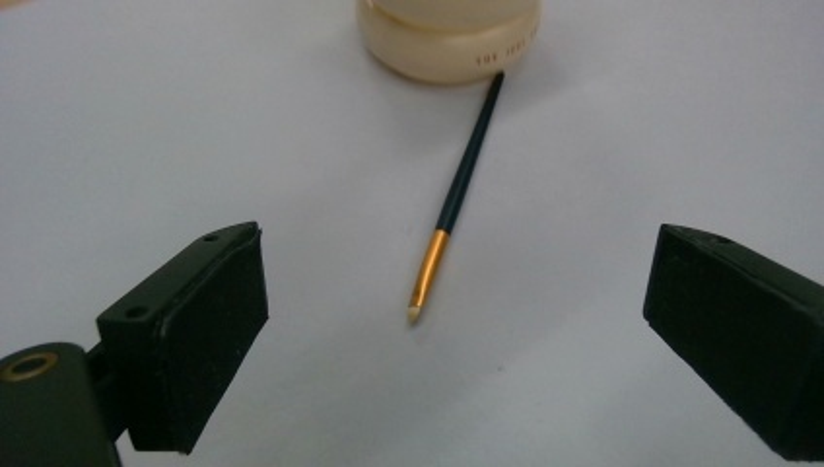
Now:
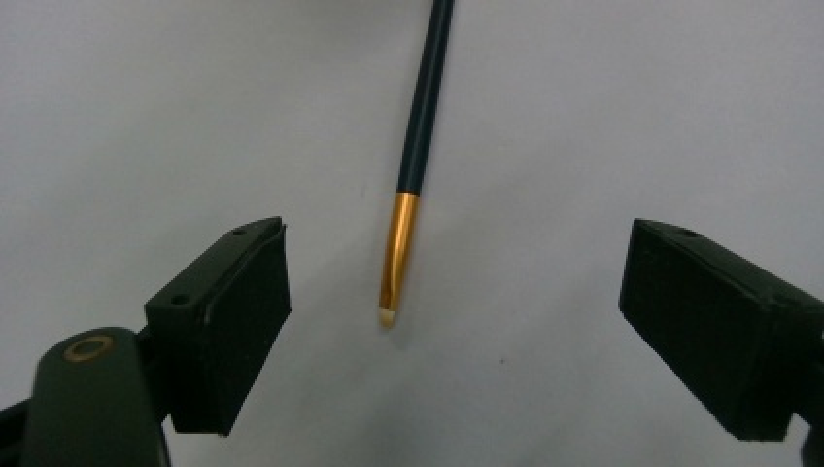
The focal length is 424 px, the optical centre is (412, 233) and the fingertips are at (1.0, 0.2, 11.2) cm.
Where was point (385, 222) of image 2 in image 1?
[420, 254]
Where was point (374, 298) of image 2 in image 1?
[405, 301]
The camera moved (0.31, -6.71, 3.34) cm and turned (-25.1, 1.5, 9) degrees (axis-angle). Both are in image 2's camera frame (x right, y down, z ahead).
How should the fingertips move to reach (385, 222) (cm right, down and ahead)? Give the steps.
Same point in image 1: (420, 254)
Lens distortion: small
Without the rotation = (420, 254) rotated by (25.1, -1.5, -9) degrees = (397, 59)
Parallax in y = 59 - 222 = -163 px
Pixels from centre = 59 - 233 = -174 px
Depth = (focal length * move down - pixels from centre * move ahead) / parallax = (424 * (-6.71) - (-174) * 3.34) / (-163) = (-2845.04 - (-581.16)) / (-163) = -2263.88 / (-163) = 13.9 cm
Right of the camera = (x - centre x) * depth / focal length = (385 - 412) * 13.9 / 424 = -0.9 cm
Down from the camera = (y - centre y) * depth / focal length = (222 - 233) * 13.9 / 424 = -0.4 cm
Offset = (right, down, depth) - fingertips = (-0.9, -0.4, 13.9) - (1.0, 0.2, 11.2) = (-1.9, -0.6, 2.7) cm
Between the fingers? no
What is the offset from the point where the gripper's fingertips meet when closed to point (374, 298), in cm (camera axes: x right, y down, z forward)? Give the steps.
Same point in image 1: (405, 301)
Lens distortion: small
Without the rotation = (405, 301) rotated by (25.1, -1.5, -9) degrees = (389, 113)
Parallax in y = 113 - 298 = -185 px
Pixels from centre = 113 - 233 = -120 px
Depth = (focal length * move down - pixels from centre * move ahead) / parallax = (424 * (-6.71) - (-120) * 3.34) / (-185) = (-2845.04 - (-400.8)) / (-185) = -2444.24 / (-185) = 13.2 cm
Right of the camera = (x - centre x) * depth / focal length = (374 - 412) * 13.2 / 424 = -1.2 cm
Down from the camera = (y - centre y) * depth / focal length = (298 - 233) * 13.2 / 424 = 2.0 cm
Offset = (right, down, depth) - fingertips = (-1.2, 2.0, 13.2) - (1.0, 0.2, 11.2) = (-2.2, 1.8, 2.0) cm
Between the fingers? no
